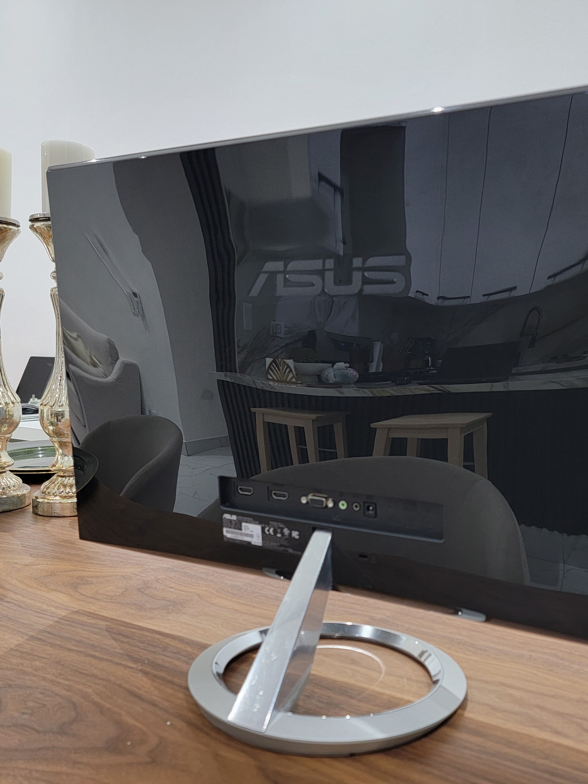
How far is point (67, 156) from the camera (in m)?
1.099
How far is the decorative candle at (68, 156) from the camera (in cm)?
113.8
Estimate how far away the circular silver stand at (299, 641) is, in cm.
58.7
